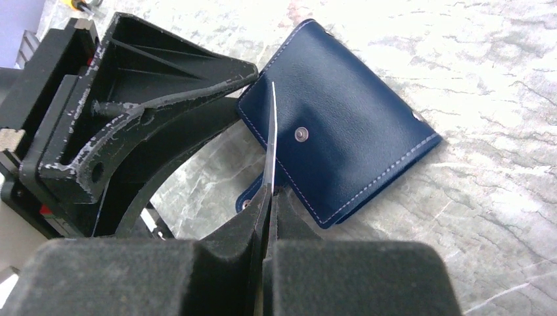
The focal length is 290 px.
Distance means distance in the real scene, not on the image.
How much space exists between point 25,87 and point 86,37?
0.042 m

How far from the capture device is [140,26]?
151 millimetres

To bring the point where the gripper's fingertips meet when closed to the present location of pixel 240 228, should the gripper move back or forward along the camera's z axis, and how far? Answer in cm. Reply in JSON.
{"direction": "back", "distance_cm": 6.0}

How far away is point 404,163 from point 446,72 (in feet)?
0.174

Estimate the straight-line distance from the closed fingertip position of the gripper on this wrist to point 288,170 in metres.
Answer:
0.022

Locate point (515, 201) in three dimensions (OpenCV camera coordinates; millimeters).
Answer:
(103, 20, 125)

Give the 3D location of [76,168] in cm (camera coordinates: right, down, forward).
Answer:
(-7.1, 0.4, 9.7)

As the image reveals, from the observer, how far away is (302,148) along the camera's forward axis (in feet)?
0.533

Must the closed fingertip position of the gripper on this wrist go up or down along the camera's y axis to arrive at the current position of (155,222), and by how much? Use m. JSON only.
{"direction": "down", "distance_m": 0.045}

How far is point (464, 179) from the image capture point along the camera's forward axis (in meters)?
0.137

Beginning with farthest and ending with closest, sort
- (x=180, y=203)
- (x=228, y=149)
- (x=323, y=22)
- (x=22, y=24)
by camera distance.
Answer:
1. (x=22, y=24)
2. (x=180, y=203)
3. (x=228, y=149)
4. (x=323, y=22)

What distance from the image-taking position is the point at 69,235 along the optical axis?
0.420 feet

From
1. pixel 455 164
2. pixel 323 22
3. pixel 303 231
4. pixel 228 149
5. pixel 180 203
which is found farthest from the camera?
pixel 180 203

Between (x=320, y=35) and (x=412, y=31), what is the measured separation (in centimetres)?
5.0

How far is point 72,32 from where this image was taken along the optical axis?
133 millimetres

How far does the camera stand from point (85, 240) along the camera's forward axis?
34mm

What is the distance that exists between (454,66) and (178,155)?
157 mm

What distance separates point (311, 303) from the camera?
2.9cm

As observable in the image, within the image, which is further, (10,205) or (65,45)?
(65,45)

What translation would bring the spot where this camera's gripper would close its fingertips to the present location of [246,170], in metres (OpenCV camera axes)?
(-0.022, -0.008, 0.063)

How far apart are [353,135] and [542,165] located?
0.081 meters

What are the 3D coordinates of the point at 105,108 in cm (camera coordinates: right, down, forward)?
(-7.5, -2.0, 11.9)

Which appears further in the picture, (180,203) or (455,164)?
(180,203)

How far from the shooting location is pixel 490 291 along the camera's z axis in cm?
12.8

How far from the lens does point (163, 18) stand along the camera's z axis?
11.26 inches

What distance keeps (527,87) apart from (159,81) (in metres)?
0.175

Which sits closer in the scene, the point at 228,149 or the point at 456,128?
the point at 456,128
